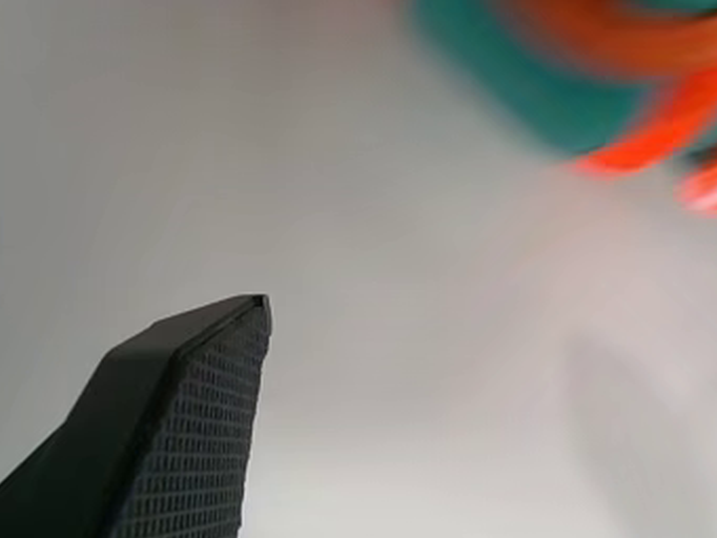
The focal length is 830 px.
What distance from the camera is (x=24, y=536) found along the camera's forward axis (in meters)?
0.063

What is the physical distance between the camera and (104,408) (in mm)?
73

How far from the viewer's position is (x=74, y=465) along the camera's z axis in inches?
2.66

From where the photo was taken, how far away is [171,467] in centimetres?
7.4

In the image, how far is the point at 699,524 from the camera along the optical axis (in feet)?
0.520

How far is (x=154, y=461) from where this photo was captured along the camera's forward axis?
0.071 metres

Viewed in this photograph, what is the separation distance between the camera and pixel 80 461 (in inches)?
2.68

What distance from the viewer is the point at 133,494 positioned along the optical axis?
0.067 meters
